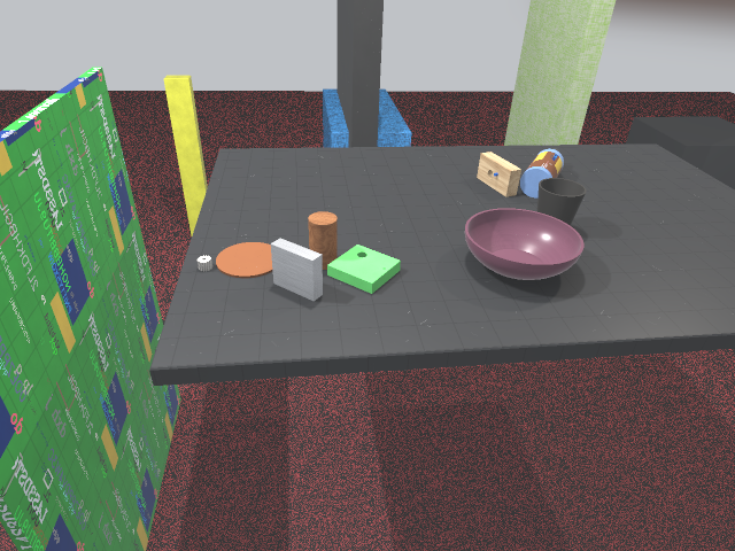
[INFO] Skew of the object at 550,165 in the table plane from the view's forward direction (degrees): 27
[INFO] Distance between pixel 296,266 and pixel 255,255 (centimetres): 13
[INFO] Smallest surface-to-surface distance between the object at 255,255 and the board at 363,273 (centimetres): 8
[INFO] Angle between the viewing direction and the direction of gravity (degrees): 56
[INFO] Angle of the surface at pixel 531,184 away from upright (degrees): 0
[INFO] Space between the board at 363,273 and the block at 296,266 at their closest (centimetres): 4
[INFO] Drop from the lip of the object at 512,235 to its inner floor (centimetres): 5
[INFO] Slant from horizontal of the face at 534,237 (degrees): 44
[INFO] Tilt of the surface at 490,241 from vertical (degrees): 53
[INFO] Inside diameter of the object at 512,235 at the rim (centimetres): 17
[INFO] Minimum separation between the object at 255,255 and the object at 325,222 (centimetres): 5
